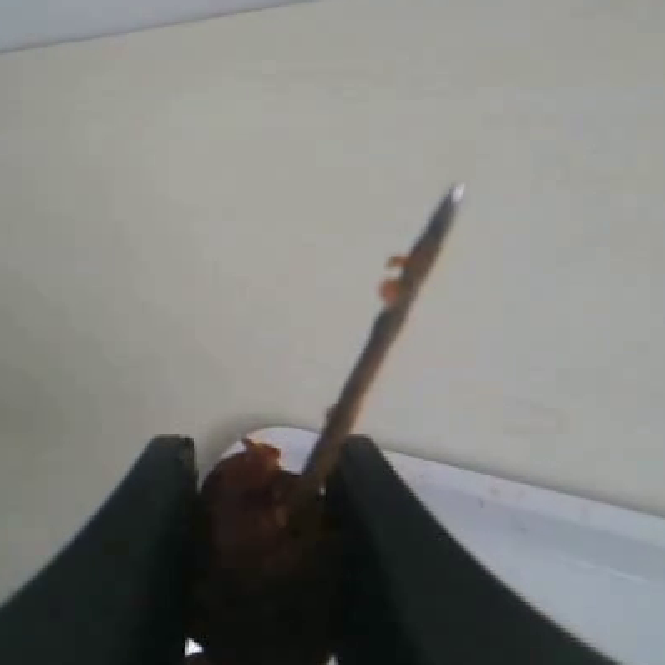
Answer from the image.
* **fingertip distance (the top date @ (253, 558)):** 20 millimetres
